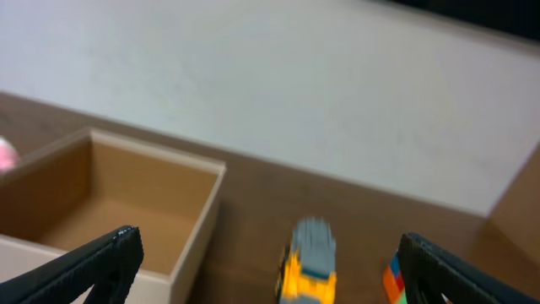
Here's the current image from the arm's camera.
In which direction and by how much should the end effector translate sideways to align with the box at (x=104, y=181)? [centimetres]
left: 22.7

How far must the jaws travel forward to reach the level of the box at (x=104, y=181)? [centimetres] Number only.
25.1

